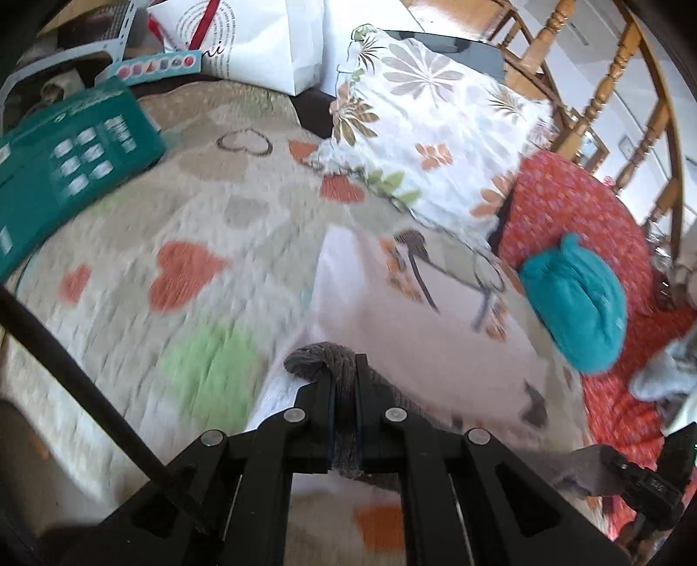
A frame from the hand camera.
Camera distance of the quilted bed cover located at (187, 270)? Give it in m.

0.225 metres.

Camera distance of the floral pillow located at (435, 144)? Give it in m.

0.436 metres.

Camera distance of the spot at pixel (242, 457)? Give it in m.

0.061 metres.

Camera distance of the spot at pixel (259, 90)? Give it in m.

0.473 metres.

Camera distance of the spot at pixel (136, 162)? Give it in m.

0.233 metres.

Camera distance of the spot at pixel (261, 254)? Give it in m.

0.277 metres.

Answer this for the image: the spot at pixel (151, 204) closer to the camera than the spot at pixel (225, 168)? Reply YES or NO.

YES.

Compute the depth of the spot at pixel (282, 176) in camera coordinates. Give it in m.

0.388 metres.

